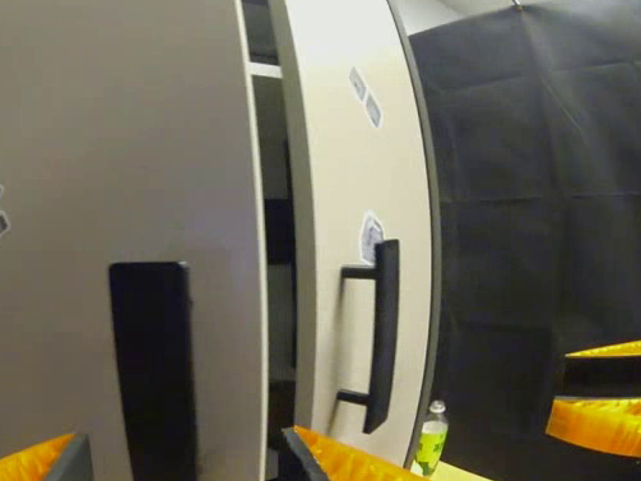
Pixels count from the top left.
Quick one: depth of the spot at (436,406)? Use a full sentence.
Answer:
The scene depth at the spot at (436,406) is 29.1 inches.
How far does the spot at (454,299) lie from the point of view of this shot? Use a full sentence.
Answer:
Relative to the camera, the spot at (454,299) sits at a depth of 43.5 inches.
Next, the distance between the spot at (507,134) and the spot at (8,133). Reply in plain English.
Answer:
Straight-line distance, the spot at (507,134) to the spot at (8,133): 46.6 inches.
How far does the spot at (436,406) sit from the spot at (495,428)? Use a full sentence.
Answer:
The distance from the spot at (495,428) to the spot at (436,406) is 17.2 inches.
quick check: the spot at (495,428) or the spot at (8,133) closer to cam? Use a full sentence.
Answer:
Of the spot at (8,133) and the spot at (495,428), the one nearer the lens is the spot at (8,133).
